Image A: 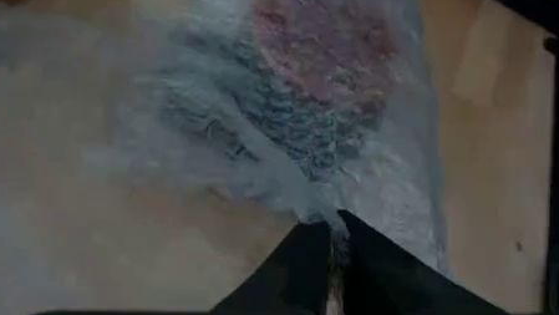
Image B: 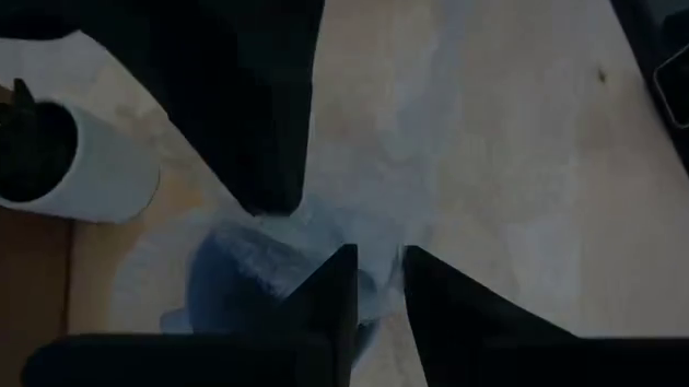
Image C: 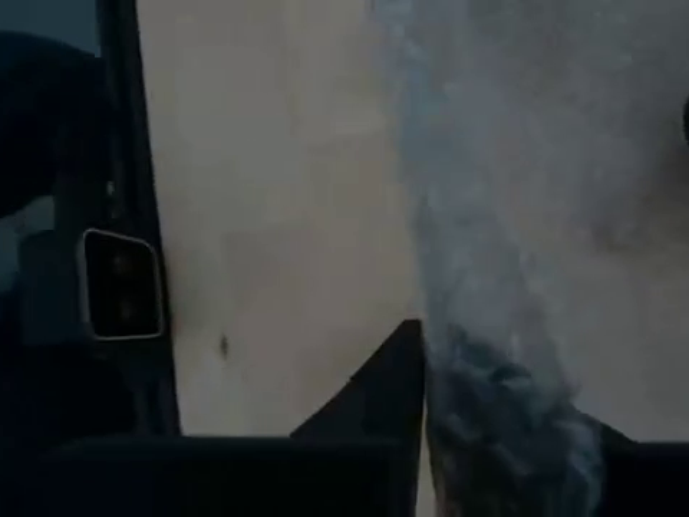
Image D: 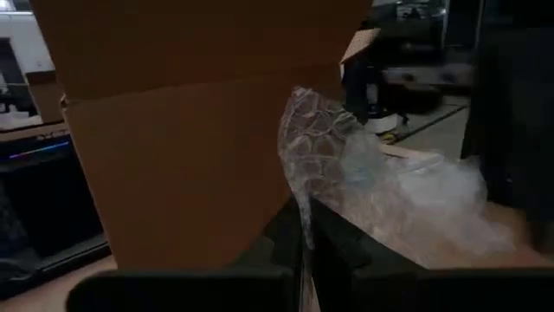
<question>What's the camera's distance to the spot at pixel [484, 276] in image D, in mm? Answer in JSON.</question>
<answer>{"answer_mm": 34}</answer>
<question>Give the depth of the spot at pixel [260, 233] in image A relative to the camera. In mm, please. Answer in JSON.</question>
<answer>{"answer_mm": 263}</answer>
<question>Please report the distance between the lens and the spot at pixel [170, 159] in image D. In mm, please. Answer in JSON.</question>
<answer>{"answer_mm": 221}</answer>
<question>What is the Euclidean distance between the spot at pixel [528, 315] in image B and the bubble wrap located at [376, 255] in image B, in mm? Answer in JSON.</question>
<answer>{"answer_mm": 171}</answer>
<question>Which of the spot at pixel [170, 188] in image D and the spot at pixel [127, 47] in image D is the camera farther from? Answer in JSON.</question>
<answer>{"answer": "spot at pixel [170, 188] in image D"}</answer>
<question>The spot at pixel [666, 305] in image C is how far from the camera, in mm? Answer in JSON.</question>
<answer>{"answer_mm": 187}</answer>
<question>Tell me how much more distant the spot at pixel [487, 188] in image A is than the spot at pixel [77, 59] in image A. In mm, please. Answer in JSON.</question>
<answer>{"answer_mm": 47}</answer>
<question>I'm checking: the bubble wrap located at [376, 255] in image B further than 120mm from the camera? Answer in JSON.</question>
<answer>{"answer": true}</answer>
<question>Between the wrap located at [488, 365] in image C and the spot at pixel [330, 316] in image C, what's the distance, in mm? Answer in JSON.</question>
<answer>{"answer_mm": 138}</answer>
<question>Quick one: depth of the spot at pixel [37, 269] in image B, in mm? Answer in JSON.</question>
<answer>{"answer_mm": 253}</answer>
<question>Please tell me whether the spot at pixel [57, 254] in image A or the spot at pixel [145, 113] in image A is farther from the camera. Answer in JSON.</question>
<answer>{"answer": "spot at pixel [145, 113] in image A"}</answer>
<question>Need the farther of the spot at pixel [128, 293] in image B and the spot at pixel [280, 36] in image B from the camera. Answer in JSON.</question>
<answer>{"answer": "spot at pixel [128, 293] in image B"}</answer>
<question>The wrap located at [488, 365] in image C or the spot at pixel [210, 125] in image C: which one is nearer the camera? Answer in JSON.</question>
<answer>{"answer": "wrap located at [488, 365] in image C"}</answer>
